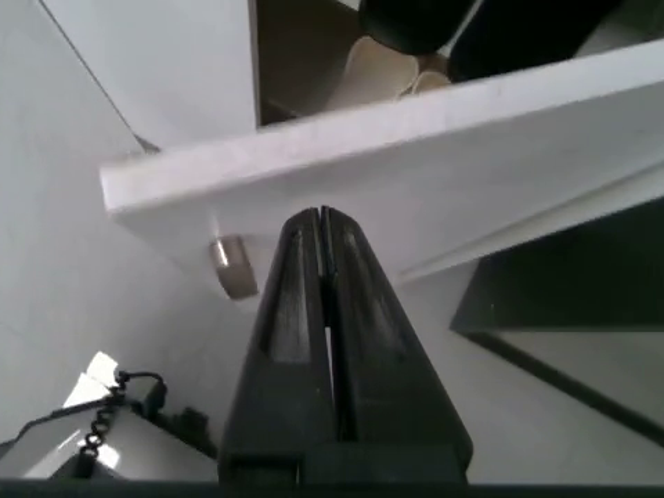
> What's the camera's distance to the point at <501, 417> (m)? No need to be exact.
roughly 0.94 m
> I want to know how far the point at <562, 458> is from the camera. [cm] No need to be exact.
roughly 94 cm
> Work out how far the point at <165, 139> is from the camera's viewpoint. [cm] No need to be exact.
roughly 84 cm
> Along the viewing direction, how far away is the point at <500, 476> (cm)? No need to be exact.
roughly 93 cm
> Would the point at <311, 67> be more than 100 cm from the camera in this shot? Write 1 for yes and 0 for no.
0
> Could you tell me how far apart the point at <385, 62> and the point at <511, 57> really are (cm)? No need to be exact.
roughly 27 cm
